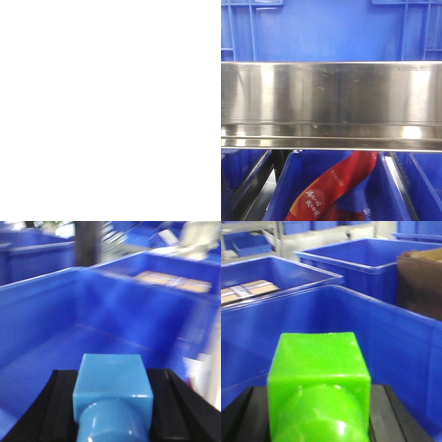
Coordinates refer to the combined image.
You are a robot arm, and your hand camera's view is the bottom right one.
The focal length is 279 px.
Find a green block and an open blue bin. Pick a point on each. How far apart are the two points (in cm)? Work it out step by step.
Green block: pixel (318, 365), depth ~ 9.0 cm
Open blue bin: pixel (433, 365), depth ~ 40.1 cm
Difference across the image ~ 17.7 cm
Depth difference = 40.1 - 9.0 = 31.1 cm
Total distance = sqrt(difference across the image**2 + depth difference**2) = sqrt(17.7**2 + 31.1**2) = 35.8 cm
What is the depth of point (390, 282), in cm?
71.1
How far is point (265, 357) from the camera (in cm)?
57.6
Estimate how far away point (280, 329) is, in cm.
57.2
